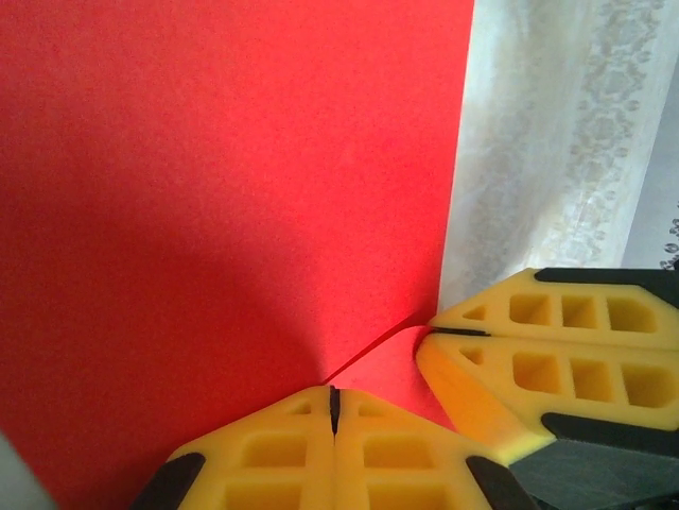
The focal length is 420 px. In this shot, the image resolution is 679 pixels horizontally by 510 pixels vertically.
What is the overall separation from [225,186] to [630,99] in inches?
13.80

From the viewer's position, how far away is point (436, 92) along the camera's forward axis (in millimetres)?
101

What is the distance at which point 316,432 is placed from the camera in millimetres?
71

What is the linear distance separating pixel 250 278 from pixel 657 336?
0.328ft

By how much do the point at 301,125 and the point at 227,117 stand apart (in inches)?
0.59

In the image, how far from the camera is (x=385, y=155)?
0.298 feet

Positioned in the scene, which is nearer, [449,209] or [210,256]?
[210,256]

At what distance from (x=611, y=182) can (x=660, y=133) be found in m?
0.249

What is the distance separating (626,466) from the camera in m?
0.090

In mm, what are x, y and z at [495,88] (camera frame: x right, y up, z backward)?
(50, 52, -127)

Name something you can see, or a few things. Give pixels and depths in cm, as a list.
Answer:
- paper (211, 191): 6.2 cm

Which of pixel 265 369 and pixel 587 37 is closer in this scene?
pixel 265 369

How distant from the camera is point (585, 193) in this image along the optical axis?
0.851ft

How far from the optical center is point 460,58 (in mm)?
105

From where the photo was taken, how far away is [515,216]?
16.9cm

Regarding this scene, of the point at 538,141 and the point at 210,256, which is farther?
the point at 538,141

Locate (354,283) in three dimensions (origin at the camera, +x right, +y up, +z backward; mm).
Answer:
(5, -5, -93)

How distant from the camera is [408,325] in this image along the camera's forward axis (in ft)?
0.388
